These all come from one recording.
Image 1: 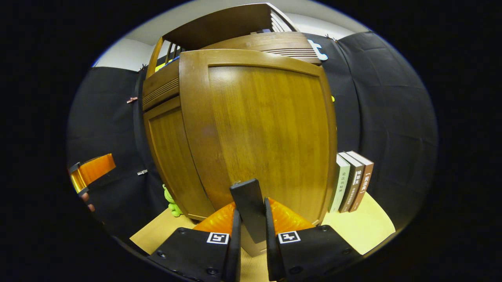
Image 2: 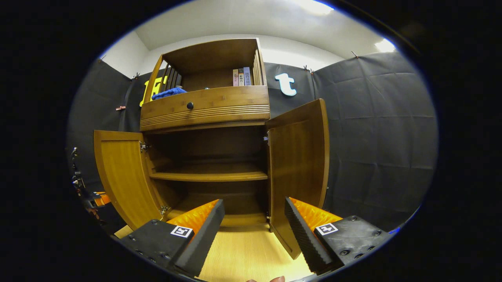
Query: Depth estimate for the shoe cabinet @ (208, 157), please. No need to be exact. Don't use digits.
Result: Seventy-nine centimetres.
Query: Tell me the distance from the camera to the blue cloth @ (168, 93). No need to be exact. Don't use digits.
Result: Forty-four centimetres.
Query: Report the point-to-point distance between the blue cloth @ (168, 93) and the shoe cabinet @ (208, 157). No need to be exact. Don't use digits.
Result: Fifty-one centimetres.
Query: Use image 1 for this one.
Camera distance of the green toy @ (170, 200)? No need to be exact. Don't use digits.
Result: Fifty centimetres.
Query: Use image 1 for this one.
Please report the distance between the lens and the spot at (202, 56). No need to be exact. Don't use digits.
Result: Ten centimetres.
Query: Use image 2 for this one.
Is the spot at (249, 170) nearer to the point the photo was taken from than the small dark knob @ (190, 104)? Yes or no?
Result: No.
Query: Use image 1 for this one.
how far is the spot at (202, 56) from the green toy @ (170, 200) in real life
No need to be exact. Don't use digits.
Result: Seventy-one centimetres.
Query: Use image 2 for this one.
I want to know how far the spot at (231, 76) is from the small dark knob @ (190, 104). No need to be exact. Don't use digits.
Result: Fifty-eight centimetres.
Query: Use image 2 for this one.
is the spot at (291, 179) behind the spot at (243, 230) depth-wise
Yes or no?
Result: No.
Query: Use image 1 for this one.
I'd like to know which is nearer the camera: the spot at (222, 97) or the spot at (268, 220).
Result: The spot at (268, 220).
